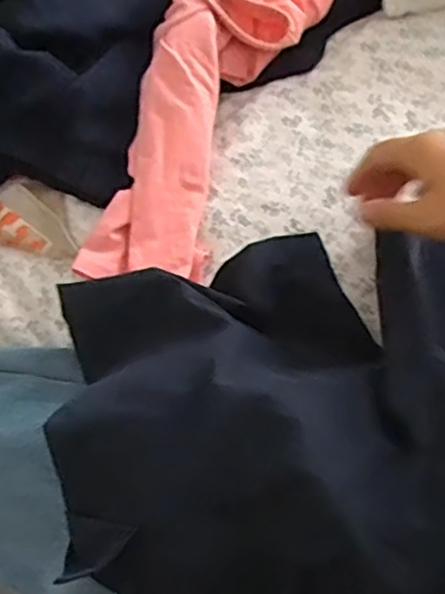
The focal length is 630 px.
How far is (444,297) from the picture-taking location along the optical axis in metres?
0.496

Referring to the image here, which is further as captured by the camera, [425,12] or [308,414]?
[425,12]

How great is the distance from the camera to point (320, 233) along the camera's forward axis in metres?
0.520

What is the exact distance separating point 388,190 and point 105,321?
0.221 meters

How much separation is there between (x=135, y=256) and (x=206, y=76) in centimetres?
15.8

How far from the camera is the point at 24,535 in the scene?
0.475m

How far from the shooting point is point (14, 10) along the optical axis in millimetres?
532

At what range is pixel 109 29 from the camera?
1.818 ft

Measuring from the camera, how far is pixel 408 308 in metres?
0.443

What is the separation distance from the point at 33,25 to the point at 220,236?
0.206m

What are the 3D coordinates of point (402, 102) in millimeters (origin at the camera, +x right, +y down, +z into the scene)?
(157, -162, 554)

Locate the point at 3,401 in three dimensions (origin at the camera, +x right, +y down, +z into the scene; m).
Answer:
(-0.159, 0.081, 0.483)

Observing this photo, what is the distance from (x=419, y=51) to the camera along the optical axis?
1.868ft

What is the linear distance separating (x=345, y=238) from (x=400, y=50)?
0.183m

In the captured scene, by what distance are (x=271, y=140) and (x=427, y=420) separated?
11.40 inches

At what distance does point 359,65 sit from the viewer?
577 mm

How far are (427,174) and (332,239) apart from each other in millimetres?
126

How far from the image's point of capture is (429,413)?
37.5 centimetres

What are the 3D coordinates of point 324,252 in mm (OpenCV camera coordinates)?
(85, -32, 513)
